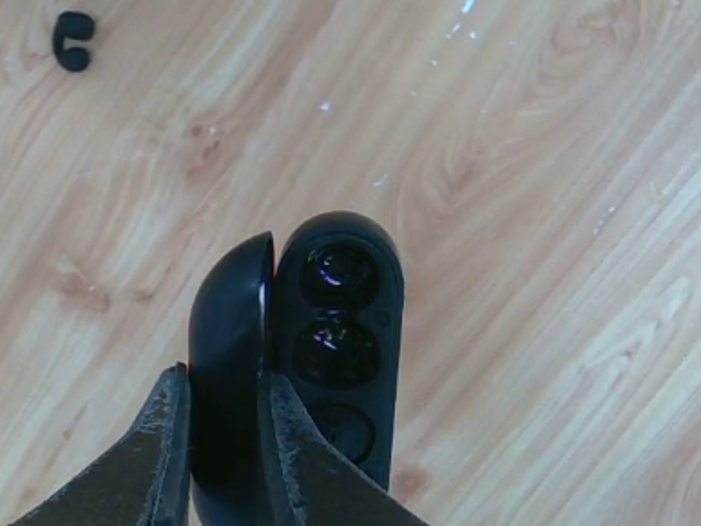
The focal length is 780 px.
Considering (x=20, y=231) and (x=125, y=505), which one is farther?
(x=20, y=231)

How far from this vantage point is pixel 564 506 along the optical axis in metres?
0.320

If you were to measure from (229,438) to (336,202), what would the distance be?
214mm

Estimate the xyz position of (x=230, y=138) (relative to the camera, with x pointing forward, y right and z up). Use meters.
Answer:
(0.345, -0.054, 0.055)

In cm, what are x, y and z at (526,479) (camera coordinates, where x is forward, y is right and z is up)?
(32.3, 6.9, -8.7)

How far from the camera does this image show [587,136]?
32.3 cm

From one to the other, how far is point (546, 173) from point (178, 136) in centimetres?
15.7

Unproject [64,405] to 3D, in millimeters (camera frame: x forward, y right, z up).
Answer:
(354, -136, -67)

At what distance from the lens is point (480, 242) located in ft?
1.077

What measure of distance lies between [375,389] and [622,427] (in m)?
0.201

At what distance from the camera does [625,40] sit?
32.2 centimetres

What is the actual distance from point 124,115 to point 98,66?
0.027 m

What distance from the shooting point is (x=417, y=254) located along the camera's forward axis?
0.332 meters

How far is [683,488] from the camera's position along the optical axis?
1.031 ft

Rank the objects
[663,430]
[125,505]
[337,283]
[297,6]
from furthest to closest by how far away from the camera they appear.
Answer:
[297,6]
[663,430]
[337,283]
[125,505]

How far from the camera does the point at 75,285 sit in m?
0.355

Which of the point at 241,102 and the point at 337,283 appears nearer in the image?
the point at 337,283

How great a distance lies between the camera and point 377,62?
336mm

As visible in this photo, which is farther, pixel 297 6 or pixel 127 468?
pixel 297 6

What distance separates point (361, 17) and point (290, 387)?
24.1cm

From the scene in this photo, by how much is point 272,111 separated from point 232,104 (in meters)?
0.019

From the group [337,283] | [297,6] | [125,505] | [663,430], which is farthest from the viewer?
[297,6]

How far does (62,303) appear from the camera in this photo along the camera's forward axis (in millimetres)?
356
